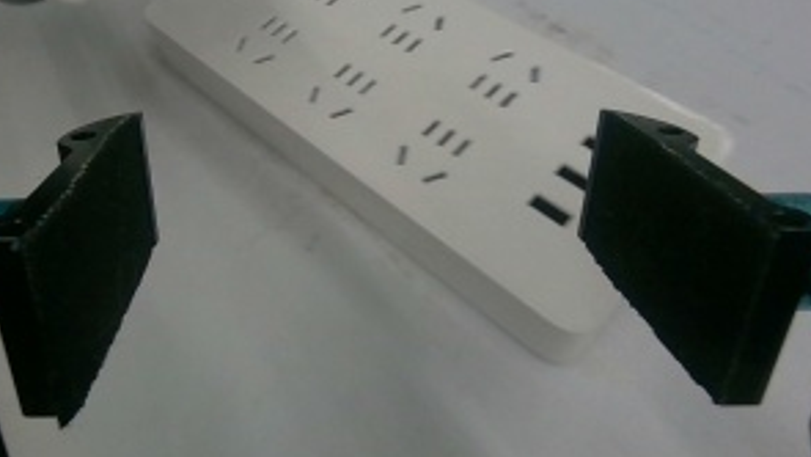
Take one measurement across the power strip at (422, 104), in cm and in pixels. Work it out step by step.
Actual span: about 8.8 cm
Opposite edges: (350, 202), (491, 12)
Span in pixels = sqrt((491 - 350)^2 + (202 - 12)^2) = 237 px
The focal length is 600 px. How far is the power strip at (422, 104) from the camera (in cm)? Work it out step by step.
Depth = focal length * actual span / span in pixels = 600 * 8.8 / 237 = 22.3 cm
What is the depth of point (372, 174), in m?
0.192
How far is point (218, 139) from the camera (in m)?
0.248
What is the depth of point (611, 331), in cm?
18.2
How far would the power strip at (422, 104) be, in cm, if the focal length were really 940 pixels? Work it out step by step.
Depth = focal length * actual span / span in pixels = 940 * 8.8 / 237 = 34.9 cm
